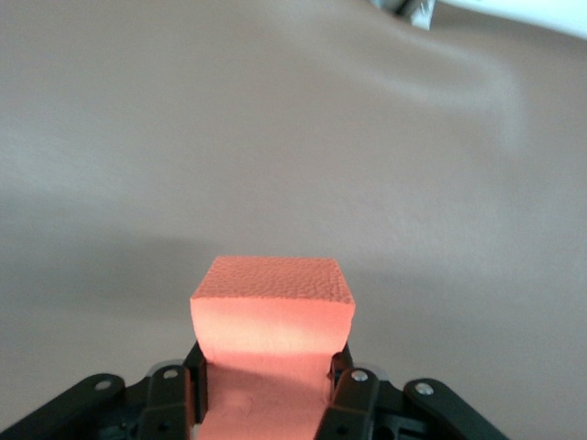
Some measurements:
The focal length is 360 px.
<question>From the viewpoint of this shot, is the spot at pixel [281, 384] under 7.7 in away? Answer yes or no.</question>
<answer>Yes.</answer>
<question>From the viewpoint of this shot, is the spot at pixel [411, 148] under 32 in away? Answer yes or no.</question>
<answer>Yes.</answer>
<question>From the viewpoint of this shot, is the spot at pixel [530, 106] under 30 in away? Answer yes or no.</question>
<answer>Yes.</answer>
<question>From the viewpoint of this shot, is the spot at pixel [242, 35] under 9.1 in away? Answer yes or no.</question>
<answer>No.</answer>
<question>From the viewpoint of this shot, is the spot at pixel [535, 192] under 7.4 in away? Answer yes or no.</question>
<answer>No.</answer>
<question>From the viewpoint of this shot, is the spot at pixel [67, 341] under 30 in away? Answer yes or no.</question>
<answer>Yes.</answer>
